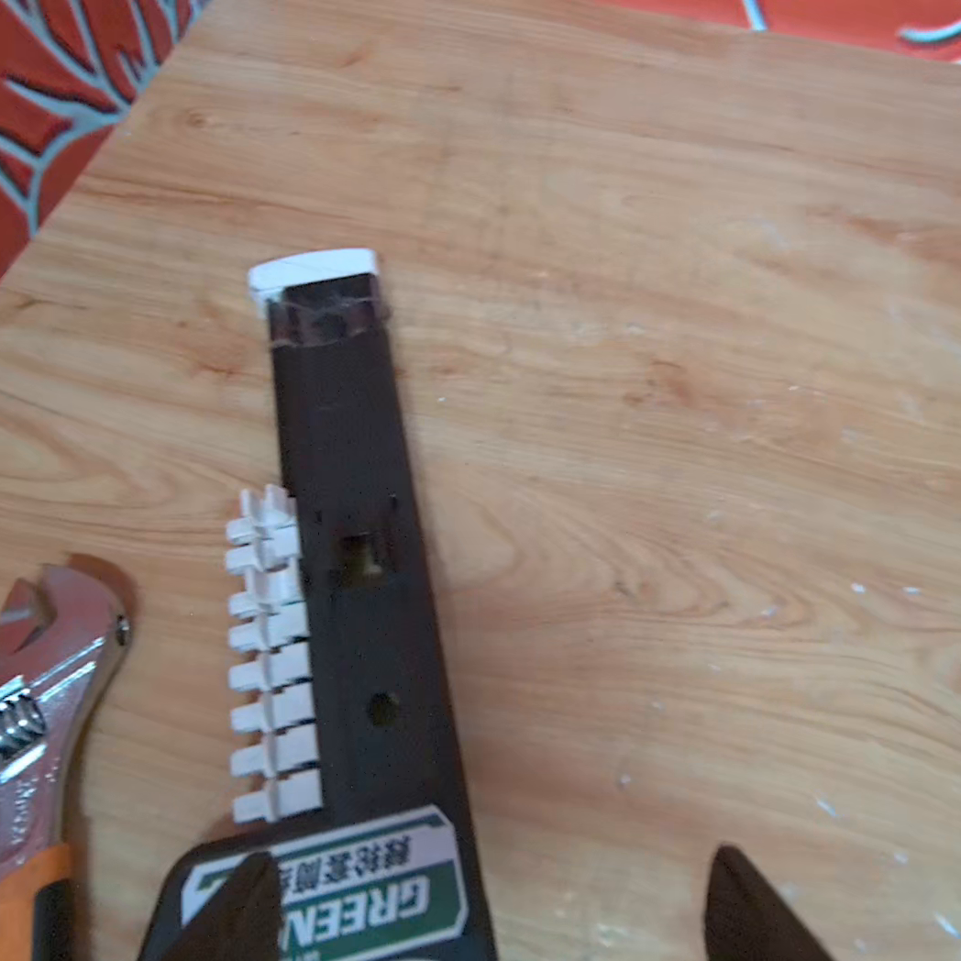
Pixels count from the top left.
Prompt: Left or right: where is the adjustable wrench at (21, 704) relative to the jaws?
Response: left

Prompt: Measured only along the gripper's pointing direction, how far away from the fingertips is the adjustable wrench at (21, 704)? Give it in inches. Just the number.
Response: 3.0

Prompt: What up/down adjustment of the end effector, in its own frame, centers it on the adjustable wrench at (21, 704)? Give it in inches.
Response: down by 1.3

